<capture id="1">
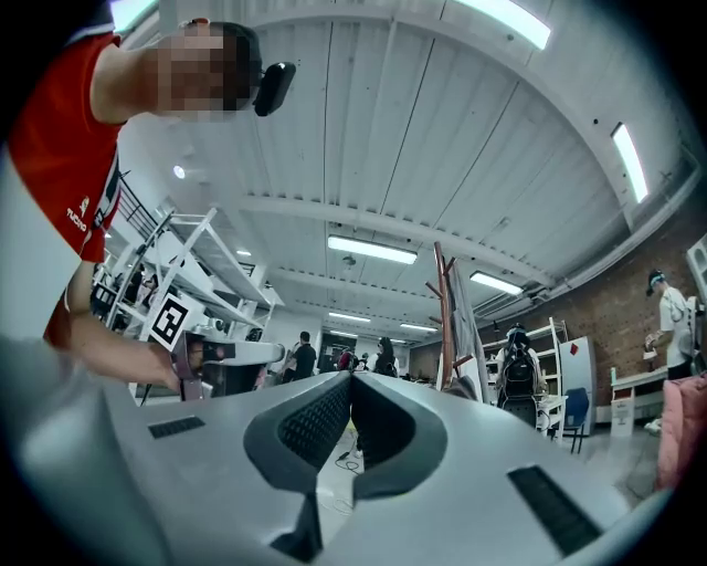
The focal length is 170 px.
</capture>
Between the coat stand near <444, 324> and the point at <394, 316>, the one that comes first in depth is the coat stand near <444, 324>.
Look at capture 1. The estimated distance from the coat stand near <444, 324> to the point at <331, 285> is 10.1 feet.
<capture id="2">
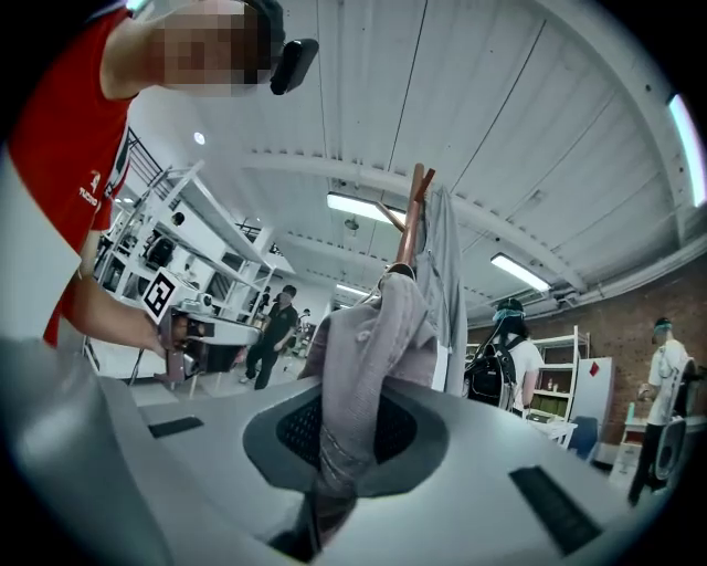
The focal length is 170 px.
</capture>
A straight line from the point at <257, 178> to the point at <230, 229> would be 3.6 feet long.
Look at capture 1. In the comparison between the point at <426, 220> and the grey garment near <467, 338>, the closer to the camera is the grey garment near <467, 338>.
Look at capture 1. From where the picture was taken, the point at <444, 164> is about 4.1 feet away.
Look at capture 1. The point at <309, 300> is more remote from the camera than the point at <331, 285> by 3.1 feet.
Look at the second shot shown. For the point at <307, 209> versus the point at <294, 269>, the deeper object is the point at <294, 269>.
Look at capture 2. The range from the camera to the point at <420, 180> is 1.4 feet.
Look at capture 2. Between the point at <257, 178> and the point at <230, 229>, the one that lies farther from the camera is the point at <257, 178>.
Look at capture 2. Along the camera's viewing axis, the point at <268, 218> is 8.8 feet out.
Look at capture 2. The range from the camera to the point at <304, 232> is 10.4 feet.
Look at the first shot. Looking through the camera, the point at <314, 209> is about 6.1 feet away.
